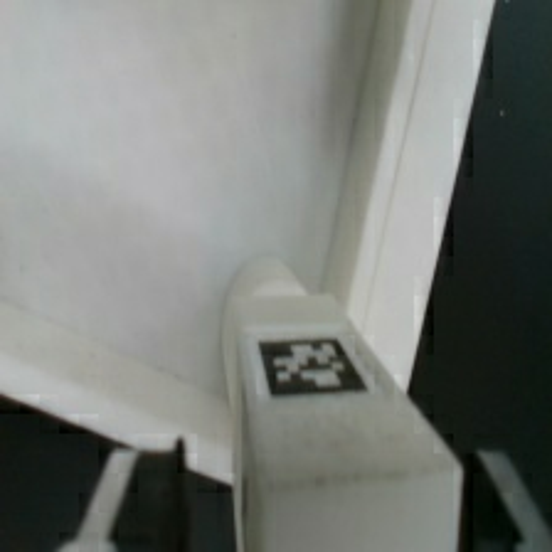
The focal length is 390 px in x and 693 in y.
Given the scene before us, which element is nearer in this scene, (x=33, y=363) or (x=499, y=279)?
(x=33, y=363)

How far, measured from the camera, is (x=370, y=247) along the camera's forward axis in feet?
0.410

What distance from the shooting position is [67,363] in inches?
4.65

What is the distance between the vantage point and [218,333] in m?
0.145

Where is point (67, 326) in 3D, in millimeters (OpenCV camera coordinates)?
(-72, 11, 134)

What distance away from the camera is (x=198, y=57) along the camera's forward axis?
13.3cm

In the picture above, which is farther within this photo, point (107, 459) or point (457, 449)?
point (457, 449)

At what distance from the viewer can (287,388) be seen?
0.073 m

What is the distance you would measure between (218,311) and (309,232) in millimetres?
38

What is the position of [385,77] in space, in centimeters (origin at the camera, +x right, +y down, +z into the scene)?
(3.4, -3.5, 12.6)

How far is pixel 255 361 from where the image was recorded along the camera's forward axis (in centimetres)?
8.2

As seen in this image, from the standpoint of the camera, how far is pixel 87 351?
12.9 cm

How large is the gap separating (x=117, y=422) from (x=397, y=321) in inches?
3.54

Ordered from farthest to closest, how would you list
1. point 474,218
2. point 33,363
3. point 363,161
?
point 474,218
point 363,161
point 33,363

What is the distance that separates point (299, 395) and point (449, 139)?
0.083 m

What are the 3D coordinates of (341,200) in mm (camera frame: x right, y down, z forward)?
(23, -15, 146)

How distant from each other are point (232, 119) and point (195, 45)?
1.8 cm

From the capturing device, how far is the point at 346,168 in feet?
0.481

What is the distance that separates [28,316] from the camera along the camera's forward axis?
0.128 m

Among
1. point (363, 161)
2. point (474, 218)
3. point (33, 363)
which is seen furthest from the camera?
point (474, 218)

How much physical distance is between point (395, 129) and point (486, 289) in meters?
0.077

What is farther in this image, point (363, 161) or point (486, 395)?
point (486, 395)

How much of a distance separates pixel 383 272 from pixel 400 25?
0.145ft
